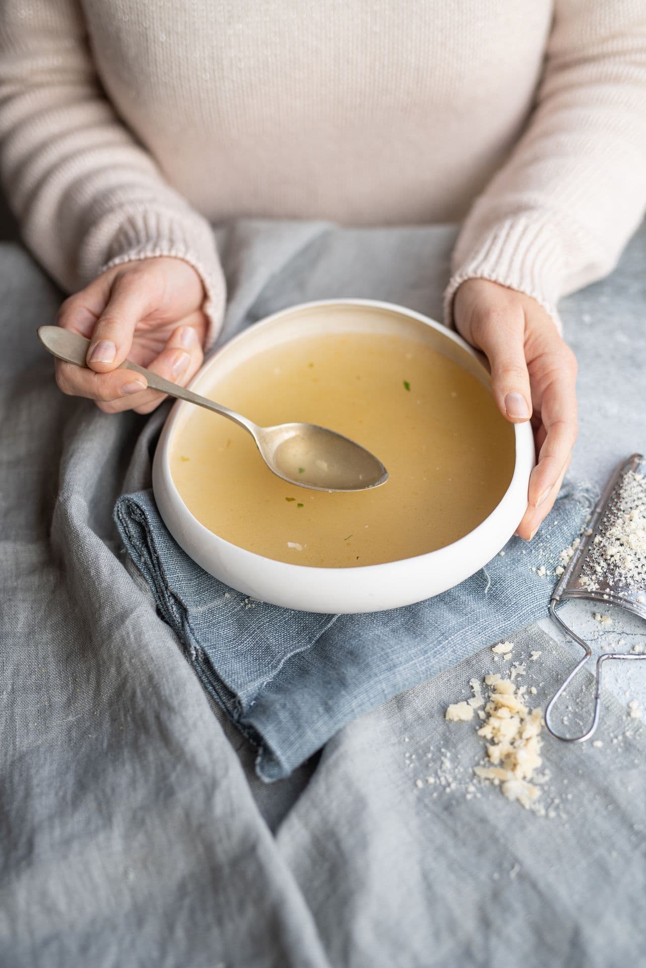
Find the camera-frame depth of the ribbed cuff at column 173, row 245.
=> Around 613mm.
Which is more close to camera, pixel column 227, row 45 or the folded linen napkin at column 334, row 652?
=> The folded linen napkin at column 334, row 652.
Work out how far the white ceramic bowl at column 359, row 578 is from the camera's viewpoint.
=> Around 453mm.
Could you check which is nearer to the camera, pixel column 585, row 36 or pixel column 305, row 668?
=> Pixel column 305, row 668.
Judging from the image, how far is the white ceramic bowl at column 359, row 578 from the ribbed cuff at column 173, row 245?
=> Around 275mm.
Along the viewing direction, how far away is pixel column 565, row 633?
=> Around 494mm.
